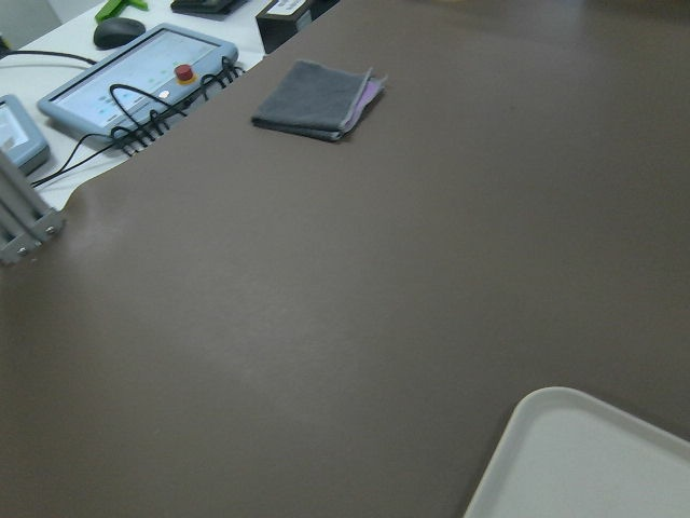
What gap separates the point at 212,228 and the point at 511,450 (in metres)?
0.307

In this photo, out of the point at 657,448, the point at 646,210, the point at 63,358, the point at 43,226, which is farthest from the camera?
the point at 43,226

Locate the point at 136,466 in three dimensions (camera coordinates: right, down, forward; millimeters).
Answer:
(-150, 147, 359)

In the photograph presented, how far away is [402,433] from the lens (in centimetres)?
33.5

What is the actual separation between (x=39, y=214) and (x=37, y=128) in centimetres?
33.5

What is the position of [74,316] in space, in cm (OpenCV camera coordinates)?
(-23.7, 4.8, 43.8)

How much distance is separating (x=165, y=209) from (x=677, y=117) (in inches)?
18.27

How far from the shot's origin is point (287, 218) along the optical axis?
449 millimetres

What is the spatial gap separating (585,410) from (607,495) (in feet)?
0.163

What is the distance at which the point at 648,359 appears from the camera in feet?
1.071

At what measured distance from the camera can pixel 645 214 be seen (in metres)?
0.382

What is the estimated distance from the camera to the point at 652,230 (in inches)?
14.73

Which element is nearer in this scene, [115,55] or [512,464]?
[512,464]

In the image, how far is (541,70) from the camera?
47.9 cm

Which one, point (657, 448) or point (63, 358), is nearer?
point (657, 448)

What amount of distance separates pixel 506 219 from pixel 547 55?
0.199 m

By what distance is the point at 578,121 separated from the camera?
0.439 m

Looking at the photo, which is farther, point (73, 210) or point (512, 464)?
point (73, 210)

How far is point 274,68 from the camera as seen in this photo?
569mm

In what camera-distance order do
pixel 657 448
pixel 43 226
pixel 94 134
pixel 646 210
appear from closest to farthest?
1. pixel 657 448
2. pixel 646 210
3. pixel 43 226
4. pixel 94 134

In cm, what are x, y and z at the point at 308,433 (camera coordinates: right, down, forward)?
(-2.5, 11.8, 34.6)

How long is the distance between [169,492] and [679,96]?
1.697 feet

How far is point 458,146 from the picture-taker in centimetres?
45.2
